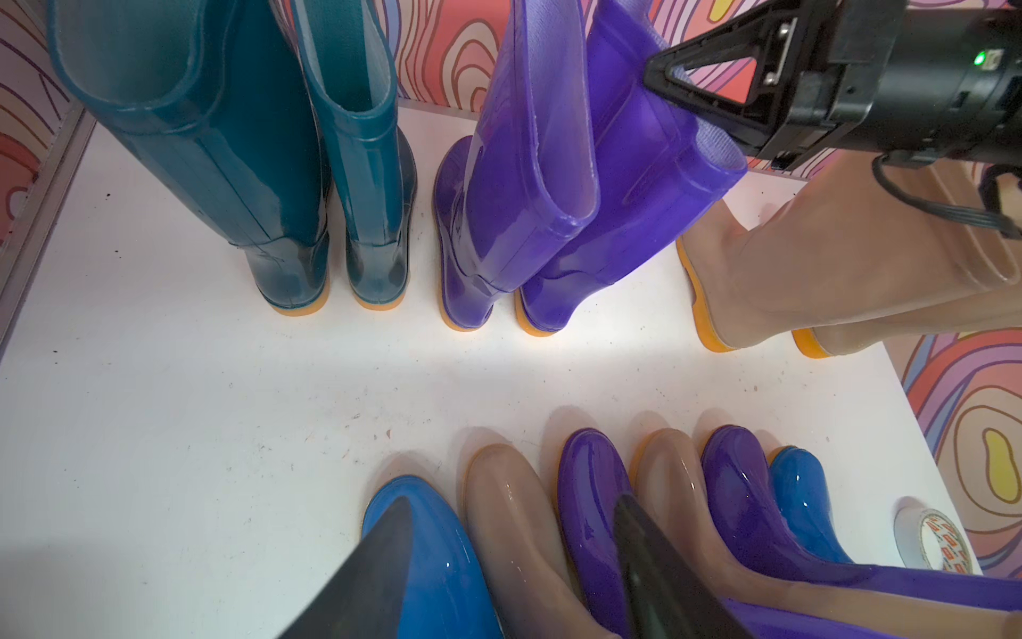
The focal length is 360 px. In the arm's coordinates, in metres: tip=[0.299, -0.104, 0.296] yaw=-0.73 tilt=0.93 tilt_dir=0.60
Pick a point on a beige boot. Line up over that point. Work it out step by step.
Beige boot: pixel (849, 258)
Where the gripper would land: (426, 496)
Error right in the picture ≈ 0.345 m
Error up in the picture ≈ 0.184 m
Picture right, in the arm's axes = (cos(yaw), sin(yaw)) = (cos(-0.73), sin(-0.73)) = (0.745, -0.667)
Picture up, in the arm's axes = (-sin(yaw), cos(yaw)) = (0.667, 0.745)
Move = error right × picture right + error up × picture up = 0.345 × (0.745, -0.667) + 0.184 × (0.667, 0.745) = (0.380, -0.093) m
Goal = tip + move = (0.299, -0.104) + (0.380, -0.093) = (0.679, -0.197) m
Length of the move = √(0.380² + (-0.093)²) = 0.391 m
Lined up already (within 0.02 m)? 0.391 ≥ 0.02, so no
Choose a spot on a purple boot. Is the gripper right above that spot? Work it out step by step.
Purple boot: pixel (668, 161)
Where the gripper would land: (426, 496)
Error right in the picture ≈ 0.108 m
Error up in the picture ≈ 0.177 m
Picture right, in the arm's axes = (cos(yaw), sin(yaw)) = (cos(-0.73), sin(-0.73)) = (0.745, -0.667)
Picture up, in the arm's axes = (-sin(yaw), cos(yaw)) = (0.667, 0.745)
Move = error right × picture right + error up × picture up = 0.108 × (0.745, -0.667) + 0.177 × (0.667, 0.745) = (0.199, 0.060) m
Goal = tip + move = (0.299, -0.104) + (0.199, 0.060) = (0.498, -0.044) m
Length of the move = √(0.199² + 0.060²) = 0.208 m
Lined up (within 0.02 m)? 0.208 ≥ 0.02, so no
